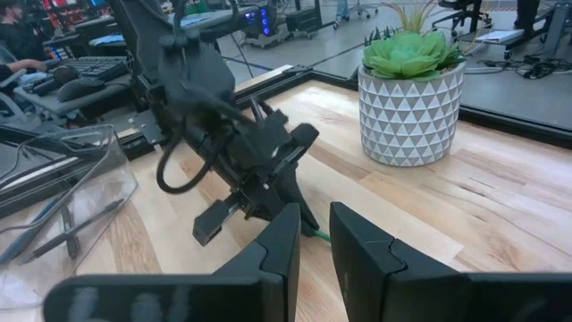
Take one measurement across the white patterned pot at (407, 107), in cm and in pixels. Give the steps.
Real size ≈ 12.2 cm
Edges: (360, 116), (457, 114)
Size in the image = √((457 - 360)² + (116 - 114)²) = 97 px
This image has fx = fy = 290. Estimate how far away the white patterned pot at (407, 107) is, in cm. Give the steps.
Distance = focal length · real size / size in the image = 290 · 12.2 / 97 = 36.5 cm
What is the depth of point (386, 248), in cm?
6.9
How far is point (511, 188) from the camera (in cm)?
34.3
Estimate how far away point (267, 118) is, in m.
0.280
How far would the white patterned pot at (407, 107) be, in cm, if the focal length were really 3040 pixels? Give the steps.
Distance = focal length · real size / size in the image = 3040 · 12.2 / 97 = 382.4 cm
